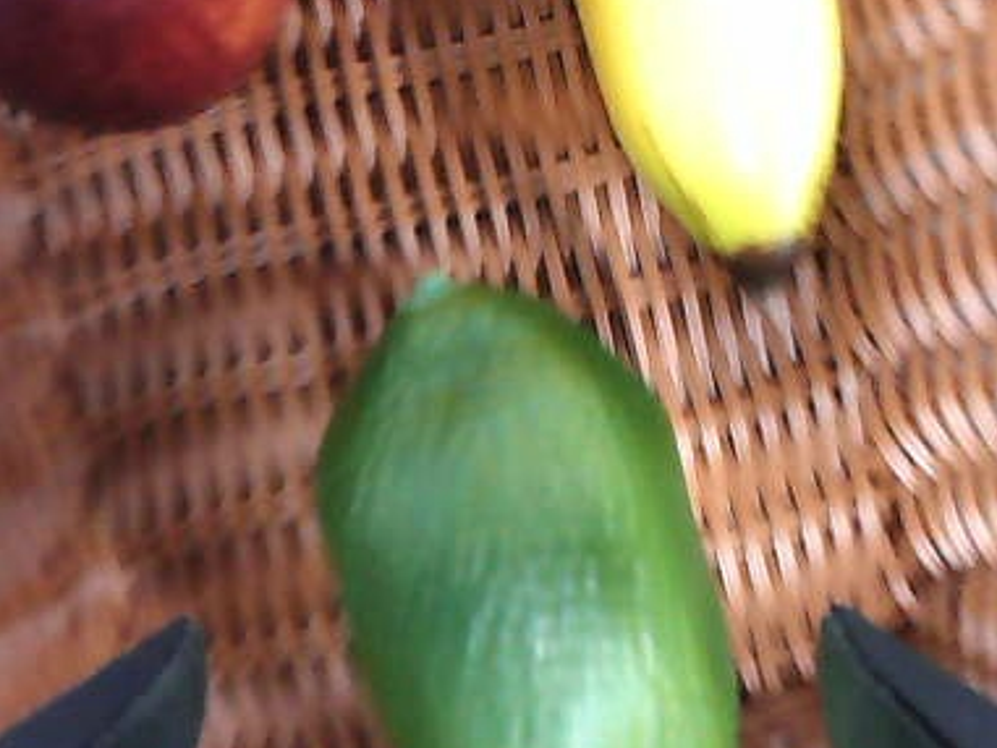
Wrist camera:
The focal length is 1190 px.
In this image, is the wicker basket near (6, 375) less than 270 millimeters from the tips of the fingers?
Yes.

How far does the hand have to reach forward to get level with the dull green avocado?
23 millimeters.

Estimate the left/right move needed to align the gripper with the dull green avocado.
Right by 2 millimeters.

